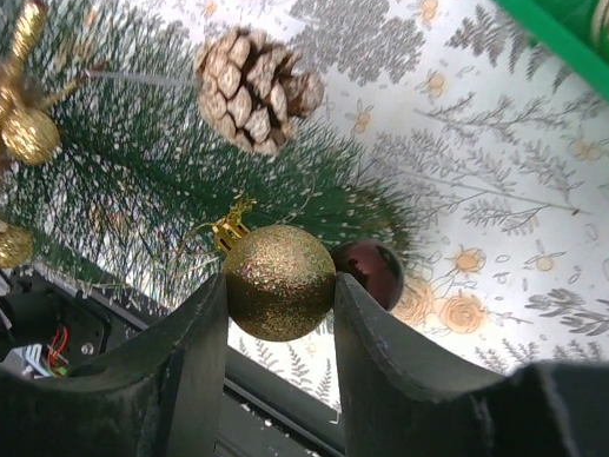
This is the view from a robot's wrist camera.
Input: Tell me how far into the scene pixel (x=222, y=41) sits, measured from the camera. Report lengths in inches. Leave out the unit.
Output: 5.5
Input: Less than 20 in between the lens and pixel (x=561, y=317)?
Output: Yes.
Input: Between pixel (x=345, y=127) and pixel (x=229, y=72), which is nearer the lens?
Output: pixel (x=229, y=72)
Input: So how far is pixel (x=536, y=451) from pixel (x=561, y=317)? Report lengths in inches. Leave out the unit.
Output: 12.3
